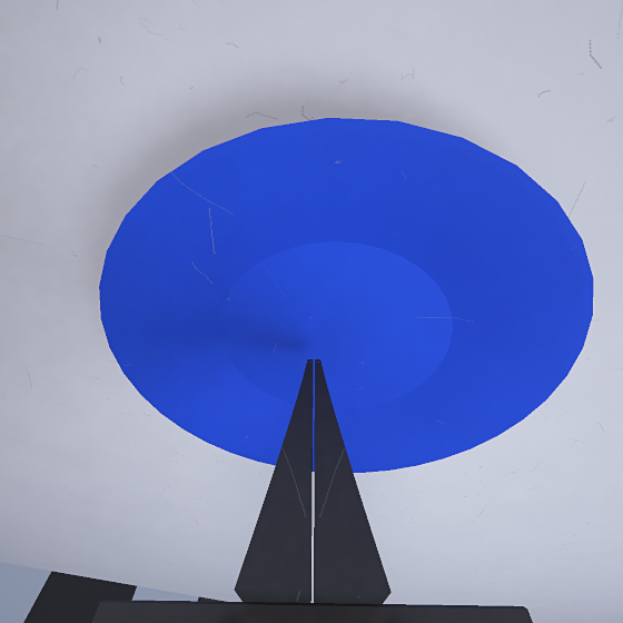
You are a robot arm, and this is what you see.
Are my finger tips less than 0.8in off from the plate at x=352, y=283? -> No
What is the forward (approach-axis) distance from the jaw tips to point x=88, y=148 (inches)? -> 0.6in
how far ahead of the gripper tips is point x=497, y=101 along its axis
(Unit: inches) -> 0.4in
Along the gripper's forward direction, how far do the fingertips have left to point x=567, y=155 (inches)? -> 0.3in
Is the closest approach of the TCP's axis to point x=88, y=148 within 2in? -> No
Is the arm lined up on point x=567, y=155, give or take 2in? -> No
